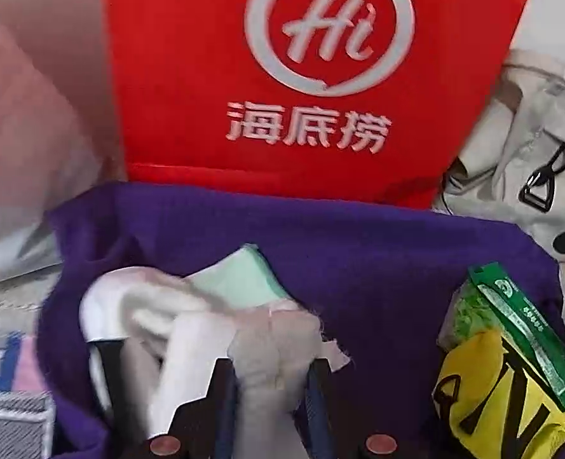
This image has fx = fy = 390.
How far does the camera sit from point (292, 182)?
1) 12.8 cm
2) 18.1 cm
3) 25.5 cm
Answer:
3
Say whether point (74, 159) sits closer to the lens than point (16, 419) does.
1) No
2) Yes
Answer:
1
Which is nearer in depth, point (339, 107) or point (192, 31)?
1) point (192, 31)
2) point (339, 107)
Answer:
1
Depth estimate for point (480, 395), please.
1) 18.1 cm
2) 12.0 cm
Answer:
1
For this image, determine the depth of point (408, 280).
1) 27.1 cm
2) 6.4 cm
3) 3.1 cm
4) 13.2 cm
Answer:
1
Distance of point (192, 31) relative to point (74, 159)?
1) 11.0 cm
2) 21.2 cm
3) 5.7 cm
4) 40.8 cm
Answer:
1
